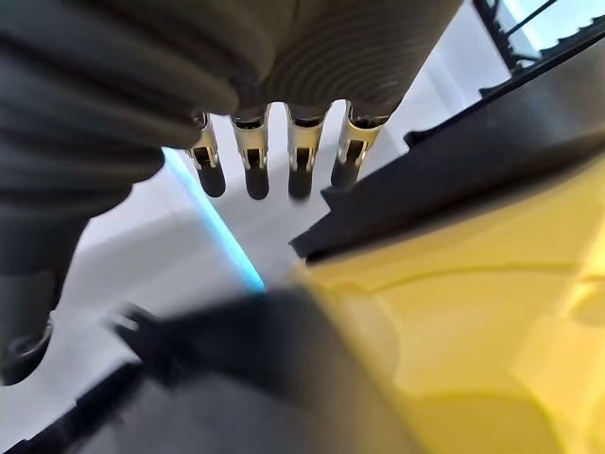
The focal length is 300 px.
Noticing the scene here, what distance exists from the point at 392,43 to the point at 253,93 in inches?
1.35

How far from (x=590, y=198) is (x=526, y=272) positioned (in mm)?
47

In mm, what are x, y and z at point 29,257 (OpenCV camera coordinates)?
(-82, 5, 95)

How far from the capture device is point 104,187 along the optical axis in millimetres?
76

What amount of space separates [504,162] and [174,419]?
0.711 feet

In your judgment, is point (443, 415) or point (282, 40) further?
point (443, 415)

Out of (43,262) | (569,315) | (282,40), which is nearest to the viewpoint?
(282,40)

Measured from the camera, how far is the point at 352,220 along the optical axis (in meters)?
0.157

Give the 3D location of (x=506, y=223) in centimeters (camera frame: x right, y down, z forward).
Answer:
(11.6, -0.9, 15.9)

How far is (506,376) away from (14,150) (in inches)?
7.39

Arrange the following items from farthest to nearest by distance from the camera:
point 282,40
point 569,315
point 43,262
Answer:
point 569,315 > point 43,262 > point 282,40

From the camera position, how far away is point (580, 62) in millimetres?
123

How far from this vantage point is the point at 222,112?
6.8 cm

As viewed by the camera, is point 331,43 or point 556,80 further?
point 556,80

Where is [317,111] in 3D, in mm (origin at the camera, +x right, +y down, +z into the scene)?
(9, -41, 94)

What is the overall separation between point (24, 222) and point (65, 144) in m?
0.031

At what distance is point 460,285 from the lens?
0.160 meters

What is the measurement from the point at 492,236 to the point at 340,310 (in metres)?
0.091

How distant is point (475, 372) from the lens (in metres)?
0.137

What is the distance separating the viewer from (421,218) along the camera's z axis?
173 millimetres

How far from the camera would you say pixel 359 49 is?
6.8 cm

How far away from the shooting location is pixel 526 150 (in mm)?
133

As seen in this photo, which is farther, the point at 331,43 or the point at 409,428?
the point at 409,428
